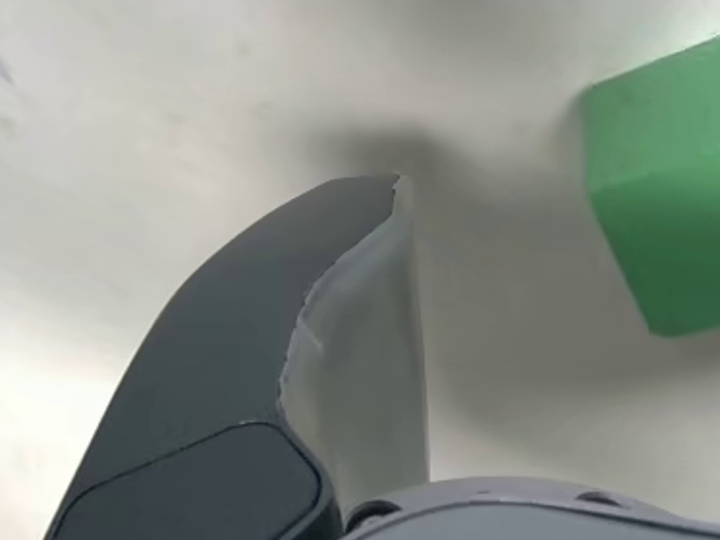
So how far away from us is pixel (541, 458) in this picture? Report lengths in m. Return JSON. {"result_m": 0.240}
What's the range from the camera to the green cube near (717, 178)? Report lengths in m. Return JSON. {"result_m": 0.122}
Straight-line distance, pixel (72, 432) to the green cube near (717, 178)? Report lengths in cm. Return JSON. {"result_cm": 24.1}
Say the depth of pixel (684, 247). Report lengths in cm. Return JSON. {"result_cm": 13.2}
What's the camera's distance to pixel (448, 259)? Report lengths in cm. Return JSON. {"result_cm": 19.6}
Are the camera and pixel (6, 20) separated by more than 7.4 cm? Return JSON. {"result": true}
